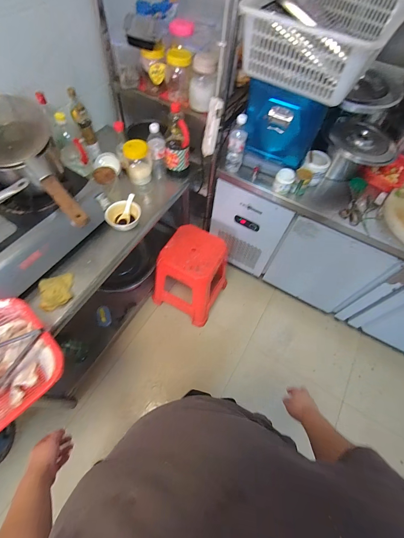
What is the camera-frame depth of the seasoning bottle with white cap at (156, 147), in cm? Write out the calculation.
Edge pixels: (152, 122), (162, 176)
Actual span across the line of sight ≈ 22.9 cm
Apparent span = √((162 - 152)² + (176 - 122)²) = 55 px
Focal length ≈ 250 px
Distance from the camera = focal length × actual span / apparent span = 250 × 22.9 / 55 = 104.1 cm
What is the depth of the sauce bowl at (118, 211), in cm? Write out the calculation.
Edge pixels: (104, 215), (141, 215)
Actual span across the line of sight ≈ 14.0 cm
Apparent span = 141 - 104 = 37 px
Distance from the camera = focal length × actual span / apparent span = 250 × 14.0 / 37 = 94.6 cm
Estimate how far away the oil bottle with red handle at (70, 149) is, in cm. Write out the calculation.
Edge pixels: (60, 111), (81, 176)
Actual span across the line of sight ≈ 25.8 cm
Apparent span = √((81 - 60)² + (176 - 111)²) = 68 px
Distance from the camera = focal length × actual span / apparent span = 250 × 25.8 / 68 = 94.9 cm
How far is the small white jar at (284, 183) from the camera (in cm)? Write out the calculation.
Edge pixels: (290, 168), (277, 193)
Actual span across the line of sight ≈ 11.3 cm
Apparent span = √((290 - 277)² + (193 - 168)²) = 28 px
Distance from the camera = focal length × actual span / apparent span = 250 × 11.3 / 28 = 100.9 cm
